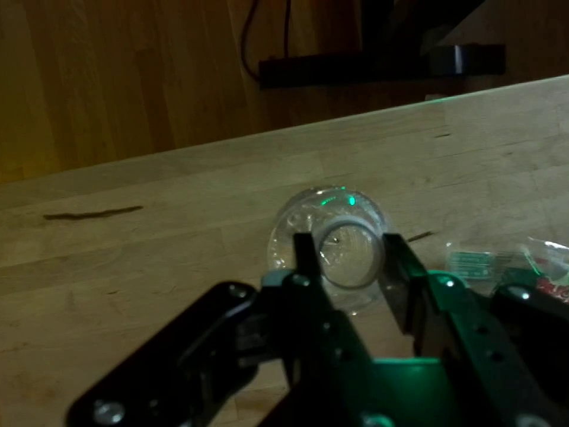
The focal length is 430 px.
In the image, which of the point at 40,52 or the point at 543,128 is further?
the point at 40,52

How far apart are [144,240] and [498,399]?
31.6 centimetres

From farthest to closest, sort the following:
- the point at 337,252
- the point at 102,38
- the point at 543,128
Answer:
the point at 102,38 → the point at 543,128 → the point at 337,252

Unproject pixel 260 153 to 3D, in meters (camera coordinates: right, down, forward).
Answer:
(-0.019, -0.048, 0.348)

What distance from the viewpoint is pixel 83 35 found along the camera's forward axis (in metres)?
1.19

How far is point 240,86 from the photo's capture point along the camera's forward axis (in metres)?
1.20

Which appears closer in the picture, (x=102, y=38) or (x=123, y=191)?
(x=123, y=191)

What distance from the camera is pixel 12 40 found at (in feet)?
3.92

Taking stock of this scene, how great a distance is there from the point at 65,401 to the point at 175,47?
40.91 inches

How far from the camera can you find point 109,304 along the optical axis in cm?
35.7

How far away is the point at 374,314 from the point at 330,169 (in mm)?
124

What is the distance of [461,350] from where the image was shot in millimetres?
92

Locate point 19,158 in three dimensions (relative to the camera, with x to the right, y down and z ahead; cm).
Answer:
(-77.0, -15.9, 123.2)

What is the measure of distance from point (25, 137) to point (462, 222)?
1.27m

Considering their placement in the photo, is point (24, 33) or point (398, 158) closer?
point (398, 158)

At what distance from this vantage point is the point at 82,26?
46.80 inches

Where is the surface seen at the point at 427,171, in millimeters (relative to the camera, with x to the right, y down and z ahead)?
(113, -33, 350)

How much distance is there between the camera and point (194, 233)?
0.35 metres

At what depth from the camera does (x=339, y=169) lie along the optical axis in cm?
34.9

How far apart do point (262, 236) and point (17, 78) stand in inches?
47.28

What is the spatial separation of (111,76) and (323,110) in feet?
1.97

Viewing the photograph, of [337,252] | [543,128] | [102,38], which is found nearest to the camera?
[337,252]

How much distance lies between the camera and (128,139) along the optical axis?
1219 millimetres
